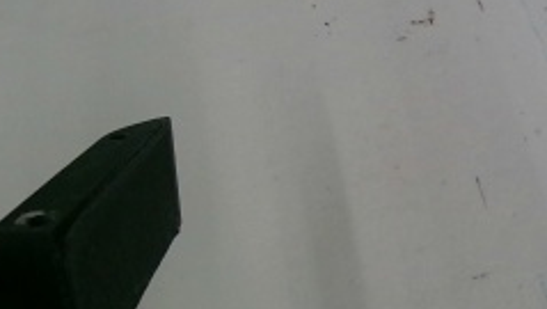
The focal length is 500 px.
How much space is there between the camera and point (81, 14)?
0.912 feet

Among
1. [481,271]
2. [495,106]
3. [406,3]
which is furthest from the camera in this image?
[406,3]

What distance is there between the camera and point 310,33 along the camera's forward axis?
10.44 inches

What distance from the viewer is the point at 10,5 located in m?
0.282

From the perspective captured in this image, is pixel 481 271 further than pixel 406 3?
No

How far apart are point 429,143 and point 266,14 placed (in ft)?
0.366

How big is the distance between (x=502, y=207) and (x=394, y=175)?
54mm

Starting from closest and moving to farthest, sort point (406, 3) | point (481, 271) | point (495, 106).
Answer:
point (481, 271) < point (495, 106) < point (406, 3)

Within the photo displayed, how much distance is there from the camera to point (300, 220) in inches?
9.33

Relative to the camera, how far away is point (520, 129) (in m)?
0.241

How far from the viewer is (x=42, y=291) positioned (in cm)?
6.9

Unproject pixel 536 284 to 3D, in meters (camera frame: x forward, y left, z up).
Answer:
(0.220, -0.121, -0.060)

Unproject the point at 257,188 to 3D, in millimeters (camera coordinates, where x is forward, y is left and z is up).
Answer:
(243, 7, -16)

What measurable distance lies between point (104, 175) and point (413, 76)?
0.674 ft

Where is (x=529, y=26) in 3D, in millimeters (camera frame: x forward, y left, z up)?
(257, -143, 71)

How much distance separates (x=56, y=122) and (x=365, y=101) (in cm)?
15.4

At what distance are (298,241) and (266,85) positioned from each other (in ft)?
0.265

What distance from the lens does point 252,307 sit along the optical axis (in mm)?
228

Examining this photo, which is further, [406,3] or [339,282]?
[406,3]

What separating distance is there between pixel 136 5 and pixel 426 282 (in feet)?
0.681

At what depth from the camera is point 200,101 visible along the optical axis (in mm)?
258

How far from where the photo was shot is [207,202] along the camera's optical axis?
0.797 feet
